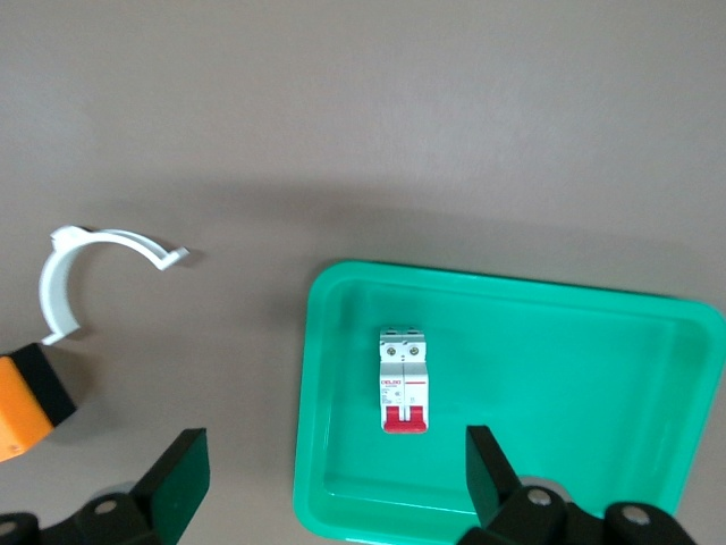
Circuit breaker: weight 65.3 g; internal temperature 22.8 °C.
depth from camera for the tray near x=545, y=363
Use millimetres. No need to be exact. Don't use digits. three hundred seventy-six millimetres
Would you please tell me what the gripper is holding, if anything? The gripper does not appear to be holding anything.
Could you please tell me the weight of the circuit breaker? The circuit breaker weighs 65.3 g.
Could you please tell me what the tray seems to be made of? Smooth, shiny plastic
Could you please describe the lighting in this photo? The lighting is fairly soft and even, with blurry shadows on the surface.
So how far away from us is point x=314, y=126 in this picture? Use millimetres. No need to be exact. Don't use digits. three hundred forty-one millimetres
